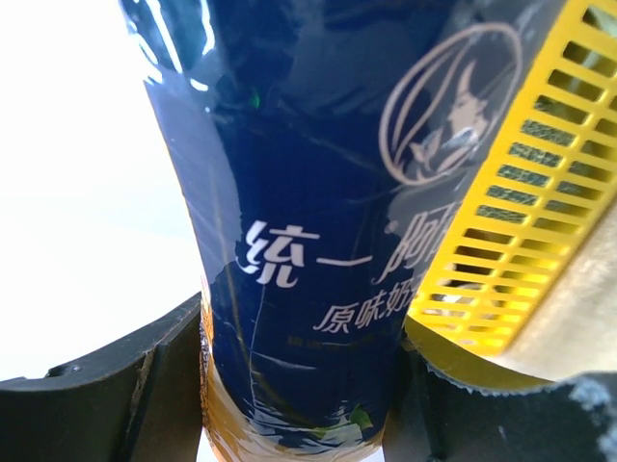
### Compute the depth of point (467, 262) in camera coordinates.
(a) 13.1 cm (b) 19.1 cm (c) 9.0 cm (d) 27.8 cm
(d)

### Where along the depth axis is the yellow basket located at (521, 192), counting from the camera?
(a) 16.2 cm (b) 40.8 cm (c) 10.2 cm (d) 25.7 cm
(d)

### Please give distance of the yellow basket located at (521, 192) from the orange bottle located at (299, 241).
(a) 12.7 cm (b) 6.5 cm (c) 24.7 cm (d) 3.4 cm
(c)

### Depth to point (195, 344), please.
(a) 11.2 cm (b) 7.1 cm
(a)

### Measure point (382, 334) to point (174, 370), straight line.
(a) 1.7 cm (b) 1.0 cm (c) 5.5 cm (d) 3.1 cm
(c)

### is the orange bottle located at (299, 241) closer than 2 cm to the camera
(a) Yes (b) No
(b)

